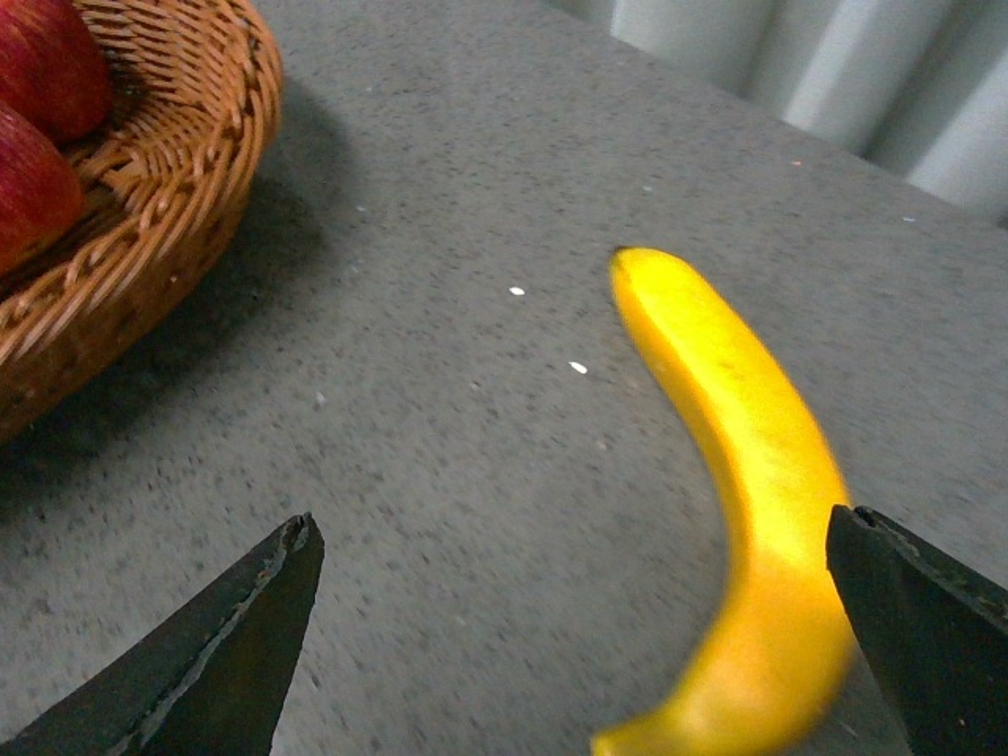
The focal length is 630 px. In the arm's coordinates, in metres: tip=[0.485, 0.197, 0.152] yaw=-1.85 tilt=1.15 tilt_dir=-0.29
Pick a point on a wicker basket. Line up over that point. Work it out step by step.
Wicker basket: at (114, 298)
Going straight down, the gripper lands at: (515, 671)
Offset right in the picture: about -0.125 m
Offset up in the picture: about 0.091 m
Picture right, in the arm's axes = (cos(yaw), sin(yaw)) = (cos(-1.85), sin(-1.85)) = (-0.276, -0.961)
Picture up, in the arm's axes = (-sin(yaw), cos(yaw)) = (0.961, -0.276)
Move = offset right * picture right + offset up * picture up = -0.125 * (-0.276, -0.961) + 0.091 * (0.961, -0.276) = (0.122, 0.095) m
Target = tip + move = (0.485, 0.197) + (0.122, 0.095) = (0.607, 0.292) m
Length of the move = sqrt(0.122^2 + 0.095^2) = 0.155 m
Lined up before the move (within 0.02 m)? 0.155 >= 0.02, so no
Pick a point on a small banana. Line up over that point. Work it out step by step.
Small banana: at (764, 676)
Going straight down, the gripper lands at: (515, 671)
Offset right in the picture: about 0.066 m
Offset up in the picture: about -0.005 m
Picture right, in the arm's axes = (cos(yaw), sin(yaw)) = (cos(-1.85), sin(-1.85)) = (-0.276, -0.961)
Picture up, in the arm's axes = (-sin(yaw), cos(yaw)) = (0.961, -0.276)
Move = offset right * picture right + offset up * picture up = 0.066 * (-0.276, -0.961) + (-0.005) * (0.961, -0.276) = (-0.023, -0.062) m
Target = tip + move = (0.485, 0.197) + (-0.023, -0.062) = (0.462, 0.135) m
Length of the move = sqrt((-0.023)^2 + (-0.062)^2) = 0.066 m
Lined up before the move (within 0.02 m)? 0.066 >= 0.02, so no
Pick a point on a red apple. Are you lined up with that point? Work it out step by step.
Red apple: at (54, 71)
Going straight down, the gripper lands at: (515, 671)
Offset right in the picture: about -0.195 m
Offset up in the picture: about 0.216 m
Picture right, in the arm's axes = (cos(yaw), sin(yaw)) = (cos(-1.85), sin(-1.85)) = (-0.276, -0.961)
Picture up, in the arm's axes = (-sin(yaw), cos(yaw)) = (0.961, -0.276)
Move = offset right * picture right + offset up * picture up = -0.195 * (-0.276, -0.961) + 0.216 * (0.961, -0.276) = (0.261, 0.128) m
Target = tip + move = (0.485, 0.197) + (0.261, 0.128) = (0.746, 0.325) m
Length of the move = sqrt(0.261^2 + 0.128^2) = 0.291 m
Lined up (within 0.02 m)? 0.291 >= 0.02, so no
